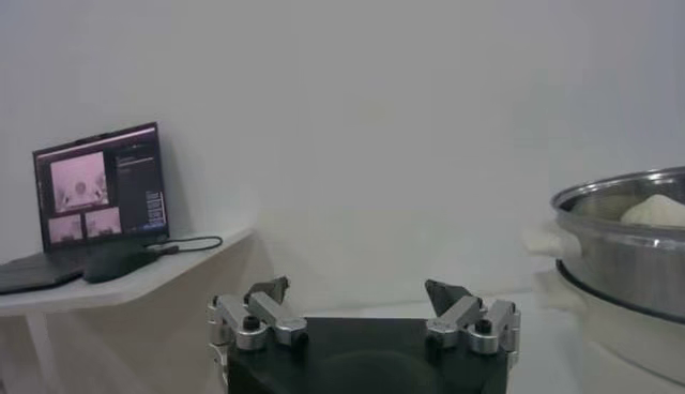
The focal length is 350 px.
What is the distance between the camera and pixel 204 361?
83.2 centimetres

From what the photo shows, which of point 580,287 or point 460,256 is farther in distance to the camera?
point 460,256

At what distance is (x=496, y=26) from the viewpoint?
0.62 m

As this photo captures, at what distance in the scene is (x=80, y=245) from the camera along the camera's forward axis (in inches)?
32.16

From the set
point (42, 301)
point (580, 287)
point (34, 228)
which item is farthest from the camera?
point (34, 228)

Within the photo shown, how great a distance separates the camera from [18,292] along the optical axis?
0.53 metres

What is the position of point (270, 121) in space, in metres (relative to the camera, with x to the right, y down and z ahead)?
(-0.155, -0.161, 0.735)

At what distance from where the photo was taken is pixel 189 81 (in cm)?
76.6

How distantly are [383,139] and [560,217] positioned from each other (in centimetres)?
38.4

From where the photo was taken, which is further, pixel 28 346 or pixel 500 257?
pixel 28 346

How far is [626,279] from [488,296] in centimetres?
40.2

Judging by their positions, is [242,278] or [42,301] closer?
[42,301]

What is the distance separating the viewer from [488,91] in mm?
639

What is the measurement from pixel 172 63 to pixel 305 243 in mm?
491

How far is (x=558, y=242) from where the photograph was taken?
0.34m

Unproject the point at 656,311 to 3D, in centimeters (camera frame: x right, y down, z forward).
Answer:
(24.5, 8.8, 27.4)

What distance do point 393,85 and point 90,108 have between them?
2.344ft

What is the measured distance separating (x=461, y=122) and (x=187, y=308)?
0.73m

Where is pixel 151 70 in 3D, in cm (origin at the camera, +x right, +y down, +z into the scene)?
(-43.2, -28.7, 78.3)

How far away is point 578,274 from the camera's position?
0.34 meters

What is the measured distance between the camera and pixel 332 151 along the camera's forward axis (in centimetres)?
71.4

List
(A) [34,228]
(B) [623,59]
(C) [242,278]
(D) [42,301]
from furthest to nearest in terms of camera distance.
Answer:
1. (A) [34,228]
2. (C) [242,278]
3. (B) [623,59]
4. (D) [42,301]

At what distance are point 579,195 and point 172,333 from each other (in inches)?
34.54
